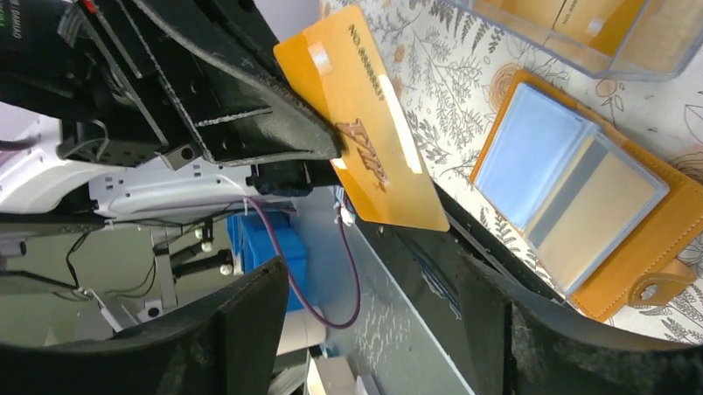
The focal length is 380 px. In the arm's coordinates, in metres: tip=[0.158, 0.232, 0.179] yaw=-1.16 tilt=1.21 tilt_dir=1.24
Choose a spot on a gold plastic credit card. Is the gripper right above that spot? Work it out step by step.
Gold plastic credit card: pixel (330, 63)
Spot straight below the gripper: (612, 220)
Gap right in the picture ≈ -0.006 m
Gap up in the picture ≈ 0.074 m
Picture right, in the arm's axes = (cos(yaw), sin(yaw)) = (cos(-1.16), sin(-1.16)) = (0.399, -0.917)
Picture up, in the arm's axes = (-sin(yaw), cos(yaw)) = (0.917, 0.399)
Move = gap right × picture right + gap up × picture up = -0.006 × (0.399, -0.917) + 0.074 × (0.917, 0.399) = (0.065, 0.035) m
New position = tip + move = (0.158, 0.232) + (0.065, 0.035) = (0.223, 0.267) m
Length of the move = √(0.065² + 0.035²) = 0.074 m
Lined up (within 0.02 m)? 0.074 ≥ 0.02, so no
